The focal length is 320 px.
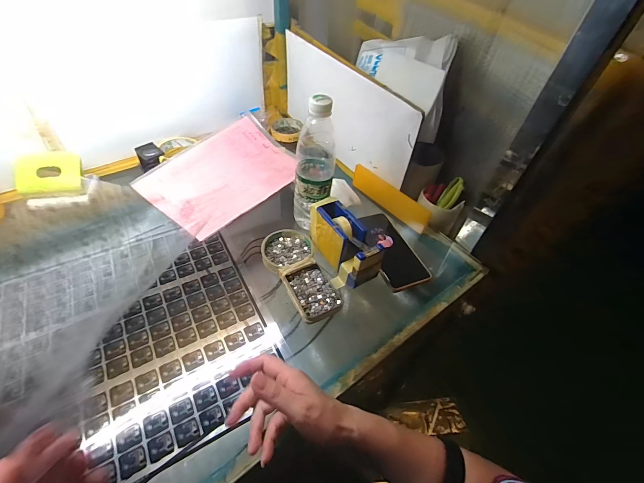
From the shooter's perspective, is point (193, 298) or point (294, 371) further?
point (193, 298)

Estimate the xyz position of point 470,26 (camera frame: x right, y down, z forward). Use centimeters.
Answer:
(25.0, -36.1, 53.1)

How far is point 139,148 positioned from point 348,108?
43.4cm

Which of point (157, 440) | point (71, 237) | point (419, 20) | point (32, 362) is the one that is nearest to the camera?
point (157, 440)

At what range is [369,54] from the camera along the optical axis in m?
0.67

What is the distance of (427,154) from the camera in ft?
2.19

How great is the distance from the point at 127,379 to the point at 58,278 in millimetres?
215

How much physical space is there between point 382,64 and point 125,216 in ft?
1.86

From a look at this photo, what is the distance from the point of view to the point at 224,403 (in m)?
0.37

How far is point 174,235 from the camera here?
543mm

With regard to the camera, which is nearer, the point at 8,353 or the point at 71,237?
the point at 8,353

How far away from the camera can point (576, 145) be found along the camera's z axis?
0.44 m

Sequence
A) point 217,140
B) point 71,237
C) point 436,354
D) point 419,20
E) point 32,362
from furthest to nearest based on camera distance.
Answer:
point 436,354, point 217,140, point 419,20, point 71,237, point 32,362

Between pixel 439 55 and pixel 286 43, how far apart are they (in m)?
0.36

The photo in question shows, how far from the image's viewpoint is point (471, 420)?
112.7 centimetres

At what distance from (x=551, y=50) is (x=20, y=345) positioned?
794 mm

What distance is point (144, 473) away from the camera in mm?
324

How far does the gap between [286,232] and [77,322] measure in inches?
12.60

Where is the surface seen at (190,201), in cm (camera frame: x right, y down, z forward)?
(-25.0, -7.7, 60.0)

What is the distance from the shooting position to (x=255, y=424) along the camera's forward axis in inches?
13.14

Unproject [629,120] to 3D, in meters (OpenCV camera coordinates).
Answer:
(0.388, -0.152, 0.398)

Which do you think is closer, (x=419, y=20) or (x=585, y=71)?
(x=585, y=71)

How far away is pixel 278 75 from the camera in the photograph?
2.648 feet
